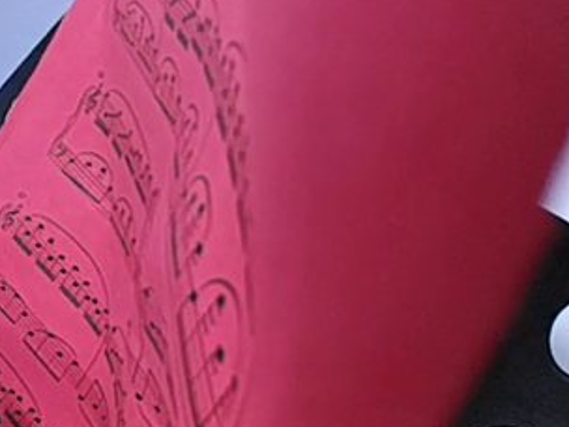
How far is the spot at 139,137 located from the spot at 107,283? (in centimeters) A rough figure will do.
They're about 5 cm apart.
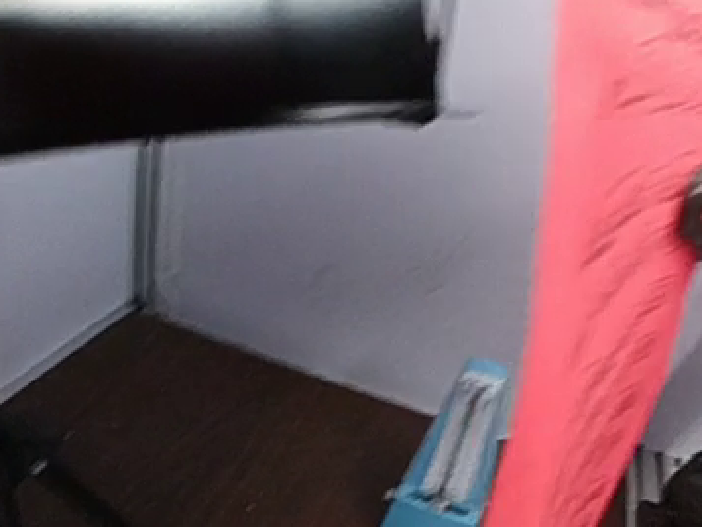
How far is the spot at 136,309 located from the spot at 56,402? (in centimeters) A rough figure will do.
They're about 26 cm apart.
